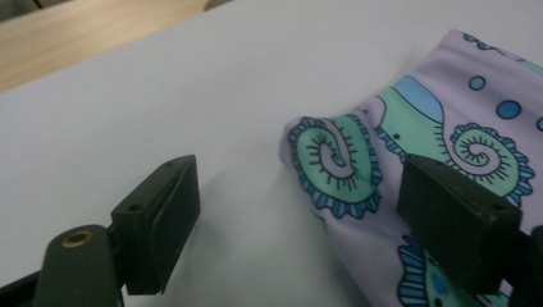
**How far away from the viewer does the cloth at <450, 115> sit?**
12.2 cm.

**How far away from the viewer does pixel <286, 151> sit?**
8.4 cm.

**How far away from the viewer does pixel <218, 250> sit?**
9.5 cm.

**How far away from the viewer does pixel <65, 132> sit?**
11.7 cm.

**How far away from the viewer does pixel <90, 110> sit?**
12.4 cm.

